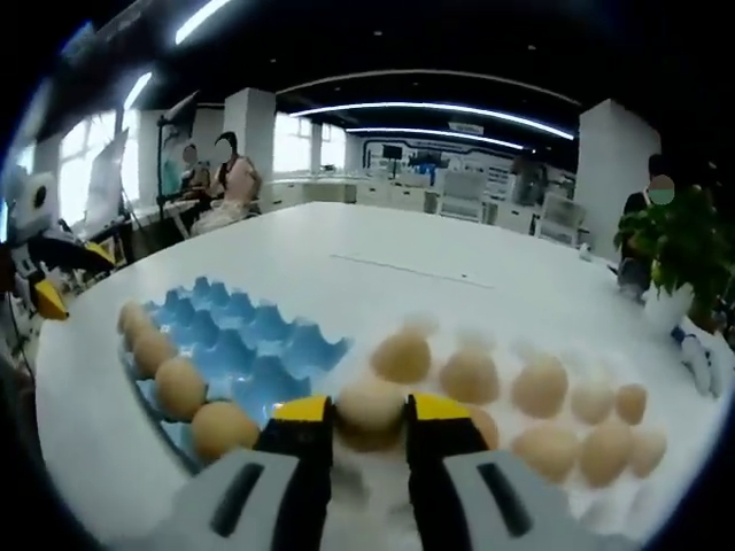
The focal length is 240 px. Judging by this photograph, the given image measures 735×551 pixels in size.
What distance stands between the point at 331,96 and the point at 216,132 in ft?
8.135

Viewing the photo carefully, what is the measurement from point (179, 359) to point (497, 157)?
7379mm

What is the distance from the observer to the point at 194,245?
0.489m

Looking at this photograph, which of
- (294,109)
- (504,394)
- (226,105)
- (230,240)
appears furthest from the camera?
(294,109)

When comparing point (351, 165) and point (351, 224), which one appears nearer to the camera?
point (351, 224)

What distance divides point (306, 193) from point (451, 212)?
73.84 inches

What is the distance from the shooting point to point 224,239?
52.6cm

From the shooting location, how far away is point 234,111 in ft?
9.632

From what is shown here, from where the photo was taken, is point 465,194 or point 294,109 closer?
point 465,194

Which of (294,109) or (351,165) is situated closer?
(294,109)

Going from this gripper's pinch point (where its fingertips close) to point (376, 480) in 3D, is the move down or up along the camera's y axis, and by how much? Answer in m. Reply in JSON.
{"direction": "down", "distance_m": 0.039}

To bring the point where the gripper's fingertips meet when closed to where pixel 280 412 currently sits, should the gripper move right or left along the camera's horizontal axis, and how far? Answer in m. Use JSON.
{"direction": "left", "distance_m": 0.046}

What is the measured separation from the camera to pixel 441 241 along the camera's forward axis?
0.562 m

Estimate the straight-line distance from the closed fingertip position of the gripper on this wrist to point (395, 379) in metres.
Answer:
0.019

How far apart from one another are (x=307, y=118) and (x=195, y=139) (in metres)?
2.938

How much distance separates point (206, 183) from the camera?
1829 millimetres

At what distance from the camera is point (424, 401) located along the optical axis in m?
0.095

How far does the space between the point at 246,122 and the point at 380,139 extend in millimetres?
3960

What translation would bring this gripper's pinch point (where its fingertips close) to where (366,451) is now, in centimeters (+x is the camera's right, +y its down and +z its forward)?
(-1.3, 3.0, -2.7)

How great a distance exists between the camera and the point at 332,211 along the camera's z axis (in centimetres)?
84.7

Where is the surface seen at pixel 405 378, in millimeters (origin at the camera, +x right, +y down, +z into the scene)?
(23, 60, 145)

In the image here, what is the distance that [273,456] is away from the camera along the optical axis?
5.3 cm

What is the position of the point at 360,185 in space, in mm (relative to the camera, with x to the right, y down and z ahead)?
(-122, -1128, 2598)

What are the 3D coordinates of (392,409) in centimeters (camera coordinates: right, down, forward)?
(1.0, 6.0, 10.5)

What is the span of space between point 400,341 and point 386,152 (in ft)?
19.053

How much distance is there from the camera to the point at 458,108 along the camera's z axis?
355.0 centimetres

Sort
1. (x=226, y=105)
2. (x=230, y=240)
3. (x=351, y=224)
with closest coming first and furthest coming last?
1. (x=230, y=240)
2. (x=351, y=224)
3. (x=226, y=105)
